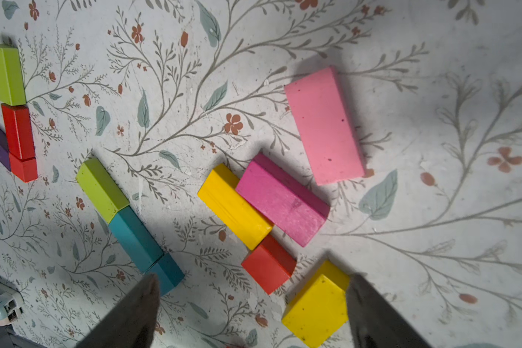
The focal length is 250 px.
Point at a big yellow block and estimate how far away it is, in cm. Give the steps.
Pixel: (242, 218)
Edges: (207, 176), (265, 235)
Span in the image = √((265 - 207)² + (235 - 176)²) = 83 px
True span ≈ 5.9 cm
Depth = focal length × true span / span in the image = 250 × 5.9 / 83 = 17.8 cm
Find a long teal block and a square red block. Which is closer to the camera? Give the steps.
Long teal block: at (131, 234), depth ≈ 24.9 cm
Square red block: at (270, 263), depth ≈ 18.3 cm
Depths: 18.3 < 24.9
Closer: square red block
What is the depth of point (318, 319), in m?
0.177
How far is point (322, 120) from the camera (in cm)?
14.1
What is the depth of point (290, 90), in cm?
14.5
